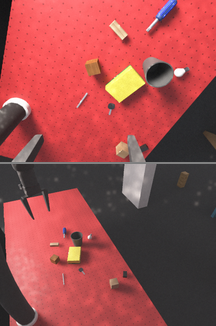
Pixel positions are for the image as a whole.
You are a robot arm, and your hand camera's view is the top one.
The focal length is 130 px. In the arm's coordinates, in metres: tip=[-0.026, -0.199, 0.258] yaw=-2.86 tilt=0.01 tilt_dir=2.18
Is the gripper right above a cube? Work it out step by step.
Cube: at (93, 67)
Spot straight below the gripper: (102, 54)
Offset right in the picture: about -0.025 m
Offset up in the picture: about -0.028 m
Picture right, in the arm's axes = (cos(yaw), sin(yaw)) = (cos(-2.86), sin(-2.86)) = (-0.961, -0.278)
Picture up, in the arm's axes = (-sin(yaw), cos(yaw)) = (0.278, -0.961)
Move = offset right * picture right + offset up * picture up = -0.025 * (-0.961, -0.278) + (-0.028) * (0.278, -0.961) = (0.016, 0.034) m
Target = tip + move = (-0.026, -0.199) + (0.016, 0.034) = (-0.010, -0.165) m
Length of the move = sqrt(0.016^2 + 0.034^2) = 0.038 m
Lined up (within 0.02 m)? 0.038 >= 0.02, so no
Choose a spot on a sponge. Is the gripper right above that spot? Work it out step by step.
Sponge: at (124, 84)
Spot straight below the gripper: (102, 54)
Offset right in the picture: about 0.071 m
Offset up in the picture: about -0.087 m
Picture right, in the arm's axes = (cos(yaw), sin(yaw)) = (cos(-2.86), sin(-2.86)) = (-0.961, -0.278)
Picture up, in the arm's axes = (-sin(yaw), cos(yaw)) = (0.278, -0.961)
Move = offset right * picture right + offset up * picture up = 0.071 * (-0.961, -0.278) + (-0.087) * (0.278, -0.961) = (-0.092, 0.064) m
Target = tip + move = (-0.026, -0.199) + (-0.092, 0.064) = (-0.118, -0.135) m
Length of the move = sqrt((-0.092)^2 + 0.064^2) = 0.112 m
Lined up (within 0.02 m)? 0.112 >= 0.02, so no
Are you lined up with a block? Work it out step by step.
Block: at (118, 30)
Spot straight below the gripper: (102, 54)
Offset right in the picture: about 0.047 m
Offset up in the picture: about 0.073 m
Picture right, in the arm's axes = (cos(yaw), sin(yaw)) = (cos(-2.86), sin(-2.86)) = (-0.961, -0.278)
Picture up, in the arm's axes = (-sin(yaw), cos(yaw)) = (0.278, -0.961)
Move = offset right * picture right + offset up * picture up = 0.047 * (-0.961, -0.278) + 0.073 * (0.278, -0.961) = (-0.025, -0.083) m
Target = tip + move = (-0.026, -0.199) + (-0.025, -0.083) = (-0.051, -0.282) m
Length of the move = sqrt((-0.025)^2 + (-0.083)^2) = 0.087 m
Lined up (within 0.02 m)? 0.087 >= 0.02, so no
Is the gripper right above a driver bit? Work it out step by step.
Driver bit: at (82, 100)
Spot straight below the gripper: (102, 54)
Offset right in the picture: about -0.074 m
Offset up in the picture: about -0.167 m
Picture right, in the arm's axes = (cos(yaw), sin(yaw)) = (cos(-2.86), sin(-2.86)) = (-0.961, -0.278)
Picture up, in the arm's axes = (-sin(yaw), cos(yaw)) = (0.278, -0.961)
Move = offset right * picture right + offset up * picture up = -0.074 * (-0.961, -0.278) + (-0.167) * (0.278, -0.961) = (0.025, 0.181) m
Target = tip + move = (-0.026, -0.199) + (0.025, 0.181) = (-0.001, -0.018) m
Length of the move = sqrt(0.025^2 + 0.181^2) = 0.183 m
Lined up (within 0.02 m)? 0.183 >= 0.02, so no
